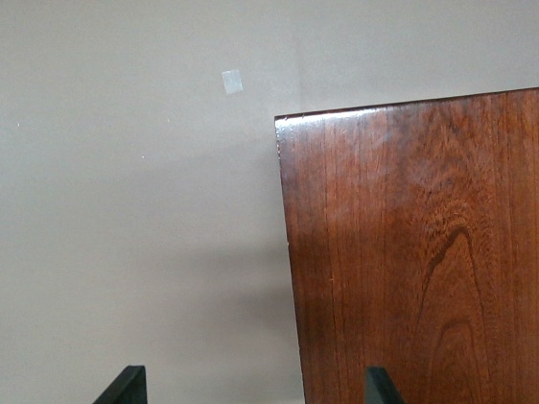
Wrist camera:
(1) Project the fingertip-to-box at pixel <430, 259> vector onto the approach axis: how long is it?
Solution: 18.0 centimeters
(2) Tell me the horizontal and vertical moves to align the end effector with the box at pixel <430, 259>.
Solution: 14.9 centimeters right, 2.3 centimeters up
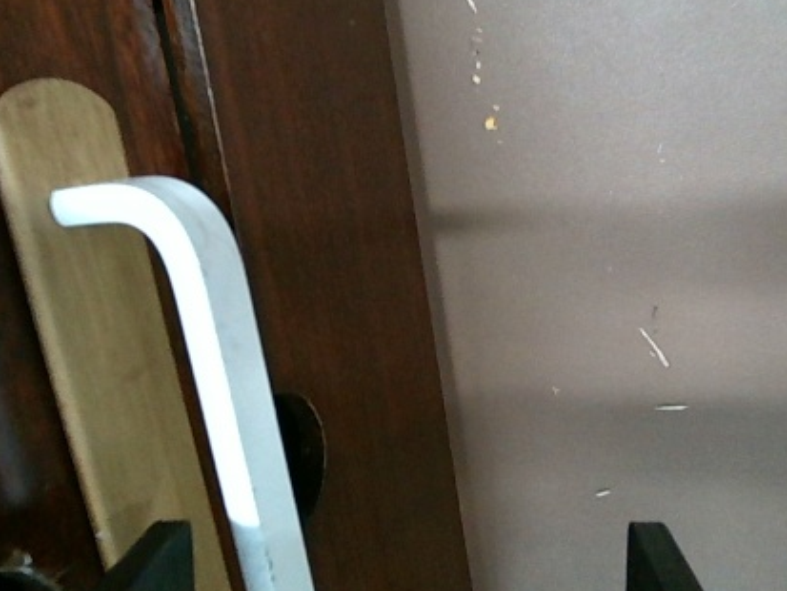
(3) Tell me the horizontal and vertical moves to align the end effector with the handle at pixel <223, 386>.
Solution: 3.2 centimeters left, 4.2 centimeters up
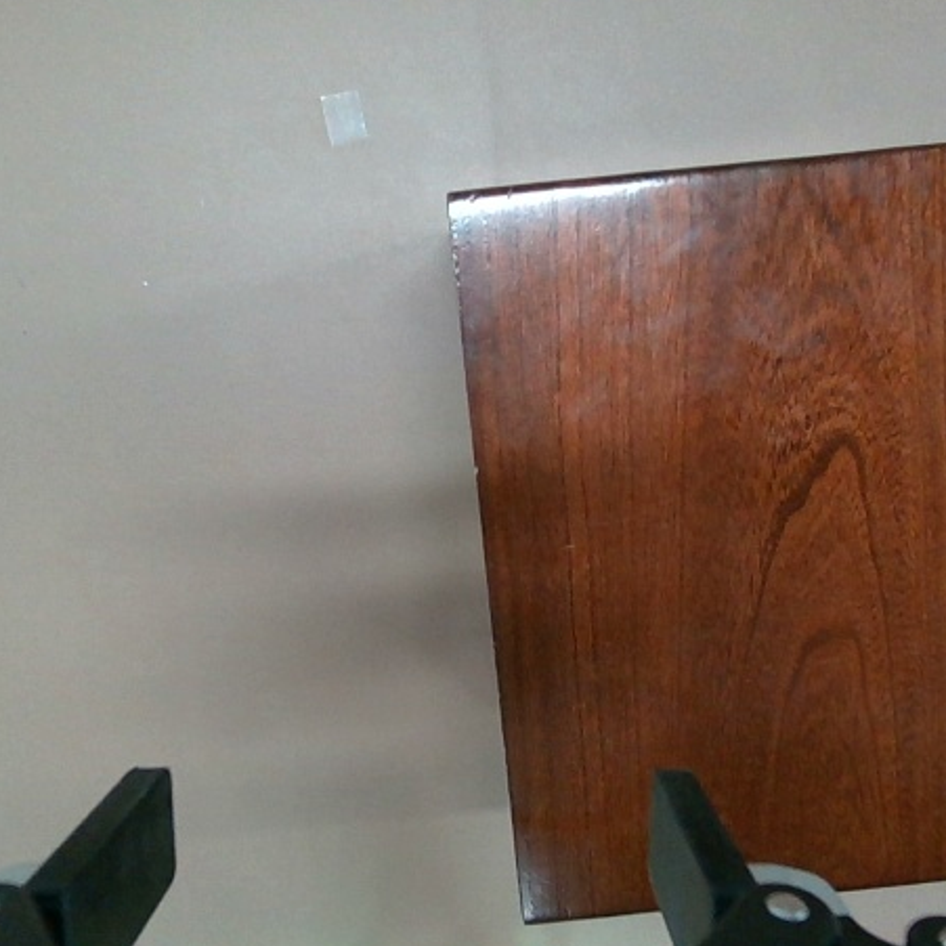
(4) Tell me the horizontal and vertical moves to align the end effector with the glossy dark mahogany box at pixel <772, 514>.
Solution: 14.4 centimeters right, 3.1 centimeters up
